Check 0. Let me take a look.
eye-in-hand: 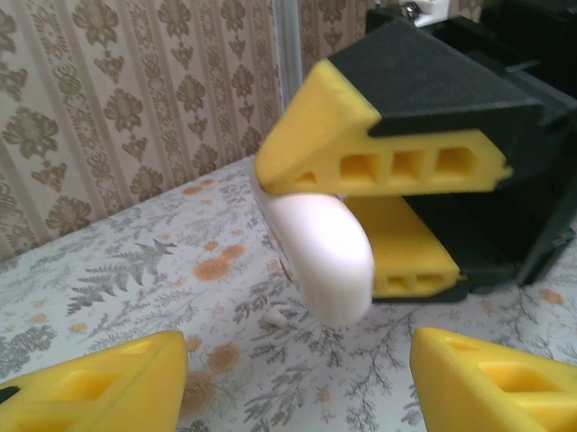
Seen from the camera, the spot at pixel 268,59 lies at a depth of 82.0 cm.
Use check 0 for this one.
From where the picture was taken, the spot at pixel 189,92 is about 67.9 cm away.
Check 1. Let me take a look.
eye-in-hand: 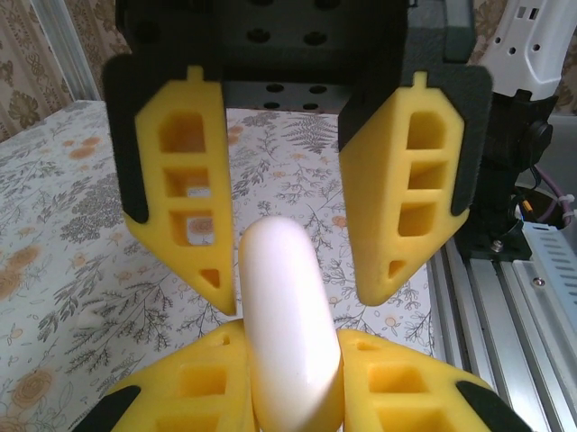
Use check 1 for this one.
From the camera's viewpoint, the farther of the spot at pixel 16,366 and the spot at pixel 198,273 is the spot at pixel 16,366.
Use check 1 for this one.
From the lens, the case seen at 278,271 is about 8.3 cm away.
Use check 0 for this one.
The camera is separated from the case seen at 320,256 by 8.6 cm.
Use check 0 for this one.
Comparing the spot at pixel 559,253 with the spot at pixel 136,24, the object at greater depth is the spot at pixel 136,24.
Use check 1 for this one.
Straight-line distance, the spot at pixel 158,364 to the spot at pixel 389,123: 8.0 cm.
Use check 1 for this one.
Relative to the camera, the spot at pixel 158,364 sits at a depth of 7.0 cm.
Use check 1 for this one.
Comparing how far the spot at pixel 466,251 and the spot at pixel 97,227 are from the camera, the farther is the spot at pixel 97,227.
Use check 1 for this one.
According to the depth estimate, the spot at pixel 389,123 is 9.4 cm from the camera.
